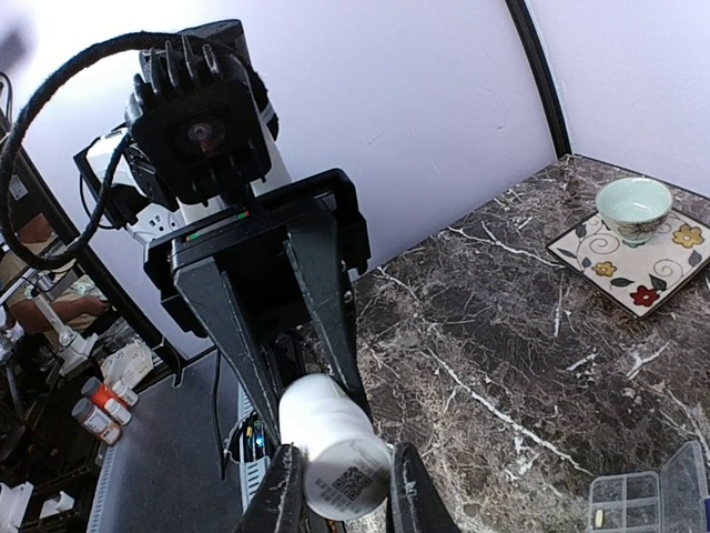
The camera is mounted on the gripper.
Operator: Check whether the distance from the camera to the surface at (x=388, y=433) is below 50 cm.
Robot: Yes.
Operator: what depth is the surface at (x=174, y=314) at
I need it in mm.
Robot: Roughly 164 mm.
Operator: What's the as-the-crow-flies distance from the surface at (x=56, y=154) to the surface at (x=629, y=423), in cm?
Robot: Roughly 93.5 cm.
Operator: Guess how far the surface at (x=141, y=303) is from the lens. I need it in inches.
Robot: Roughly 28.0 in.
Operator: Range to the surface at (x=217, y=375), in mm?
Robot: Roughly 684 mm.
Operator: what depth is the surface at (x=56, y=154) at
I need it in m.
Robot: Roughly 0.547 m.
